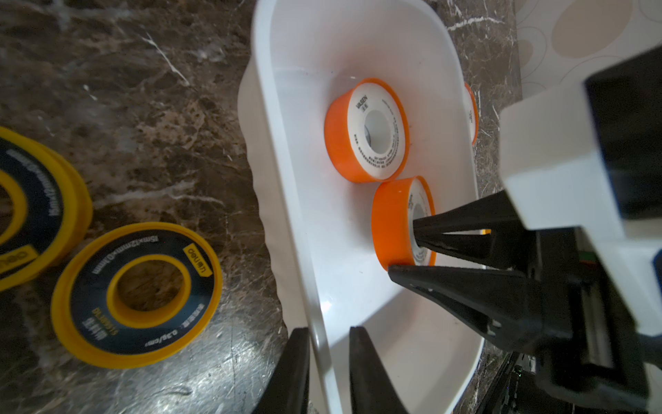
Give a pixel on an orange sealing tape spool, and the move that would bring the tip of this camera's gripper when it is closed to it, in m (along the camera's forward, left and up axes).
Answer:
[392, 226], offset (0.062, -0.043, 0.038)

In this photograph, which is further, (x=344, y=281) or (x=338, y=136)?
(x=344, y=281)

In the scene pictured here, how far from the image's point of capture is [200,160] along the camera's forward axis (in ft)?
0.415

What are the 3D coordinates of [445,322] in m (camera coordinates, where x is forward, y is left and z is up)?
(0.200, -0.101, -0.093)

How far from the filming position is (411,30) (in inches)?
5.75

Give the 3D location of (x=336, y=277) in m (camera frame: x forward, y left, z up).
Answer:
(0.177, -0.006, -0.051)

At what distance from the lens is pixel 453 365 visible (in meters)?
0.180

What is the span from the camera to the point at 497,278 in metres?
0.114

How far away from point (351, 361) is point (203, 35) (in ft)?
0.543

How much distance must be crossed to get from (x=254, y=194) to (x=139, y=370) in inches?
3.82

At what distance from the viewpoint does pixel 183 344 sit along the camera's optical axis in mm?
106

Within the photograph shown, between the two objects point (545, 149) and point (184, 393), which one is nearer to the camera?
point (545, 149)

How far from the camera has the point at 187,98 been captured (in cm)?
12.3

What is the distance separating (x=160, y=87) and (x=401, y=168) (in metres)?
0.165

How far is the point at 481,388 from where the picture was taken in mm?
343

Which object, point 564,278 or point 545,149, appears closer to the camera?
point 545,149

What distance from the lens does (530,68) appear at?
533 mm

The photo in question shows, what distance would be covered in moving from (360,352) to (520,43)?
0.748 meters
